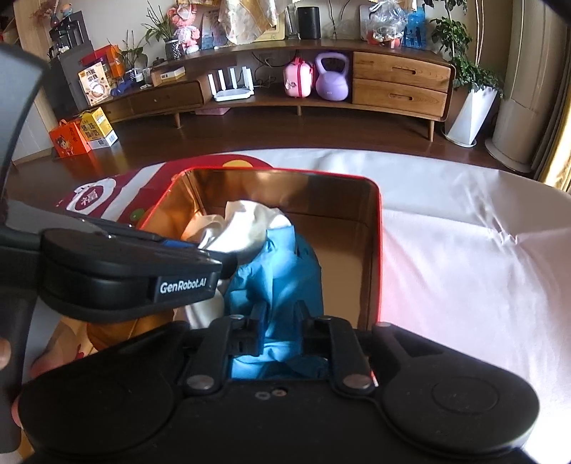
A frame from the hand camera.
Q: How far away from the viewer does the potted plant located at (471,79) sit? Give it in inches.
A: 33.5 inches
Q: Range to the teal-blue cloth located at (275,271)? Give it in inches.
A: 6.3 inches
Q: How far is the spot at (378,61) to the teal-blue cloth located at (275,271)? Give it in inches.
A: 50.5 inches
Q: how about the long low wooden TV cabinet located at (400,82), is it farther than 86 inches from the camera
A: No
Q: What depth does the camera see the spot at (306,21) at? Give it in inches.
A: 42.4 inches
